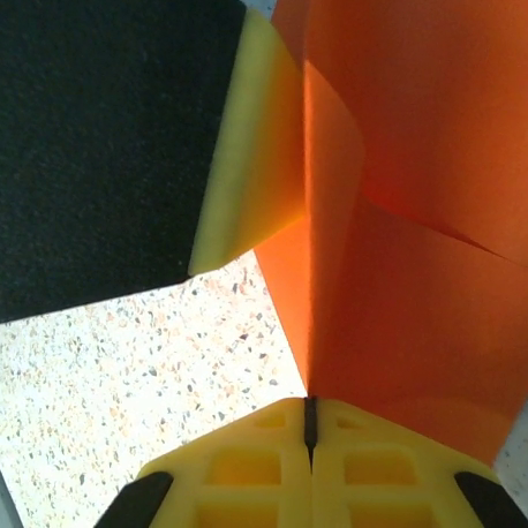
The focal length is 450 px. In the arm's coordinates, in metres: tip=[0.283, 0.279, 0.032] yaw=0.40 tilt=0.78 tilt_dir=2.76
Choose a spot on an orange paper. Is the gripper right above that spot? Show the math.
Orange paper: at (461, 92)
Spot straight below the gripper: (350, 406)
Gap right in the image: about 0.026 m
Gap up in the image: about 0.070 m
Image right, in the arm's axes = (cos(yaw), sin(yaw)) = (cos(0.40), sin(0.40)) = (0.921, 0.389)
Image up, in the arm's axes = (-sin(yaw), cos(yaw)) = (-0.389, 0.921)
Move = gap right * image right + gap up * image up = 0.026 * (0.921, 0.389) + 0.070 * (-0.389, 0.921) = (-0.003, 0.075) m
New position = tip + move = (0.283, 0.279) + (-0.003, 0.075) = (0.280, 0.354) m
Distance to move = sqrt((-0.003)^2 + 0.075^2) = 0.075 m
Lined up (within 0.02 m)? 0.075 >= 0.02, so no
